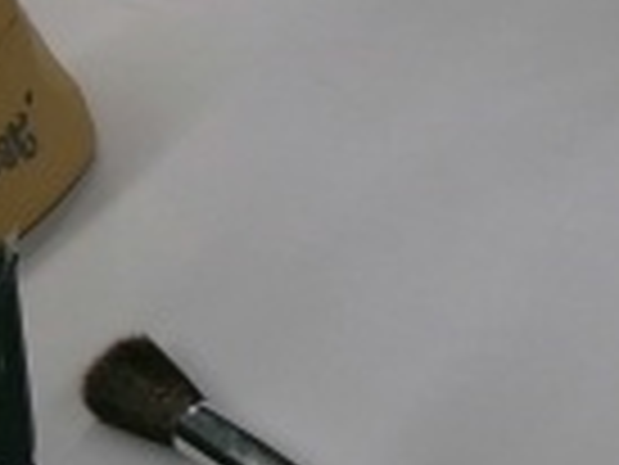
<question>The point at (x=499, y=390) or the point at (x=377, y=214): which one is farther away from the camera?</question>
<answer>the point at (x=377, y=214)</answer>
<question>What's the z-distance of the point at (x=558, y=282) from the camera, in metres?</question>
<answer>0.244 metres</answer>
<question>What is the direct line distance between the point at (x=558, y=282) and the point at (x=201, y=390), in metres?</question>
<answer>0.092 metres</answer>
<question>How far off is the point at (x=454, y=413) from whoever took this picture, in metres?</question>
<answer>0.229 metres</answer>
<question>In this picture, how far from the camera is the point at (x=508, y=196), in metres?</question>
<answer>0.264 metres</answer>
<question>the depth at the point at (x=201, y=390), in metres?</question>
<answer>0.239 metres</answer>
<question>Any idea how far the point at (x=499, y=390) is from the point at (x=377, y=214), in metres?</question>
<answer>0.064 metres</answer>
